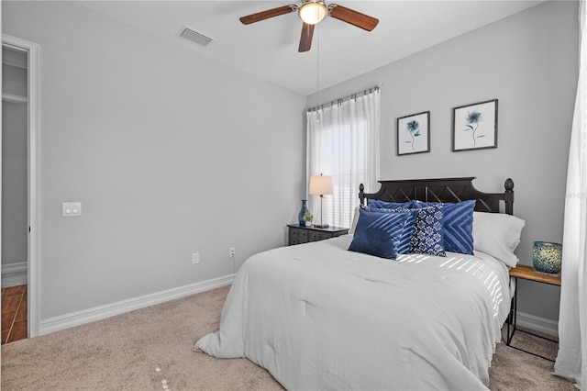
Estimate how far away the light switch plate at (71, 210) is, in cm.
246.2
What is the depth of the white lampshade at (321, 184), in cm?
375.6
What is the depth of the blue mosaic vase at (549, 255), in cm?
208.8
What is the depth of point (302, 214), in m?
4.129
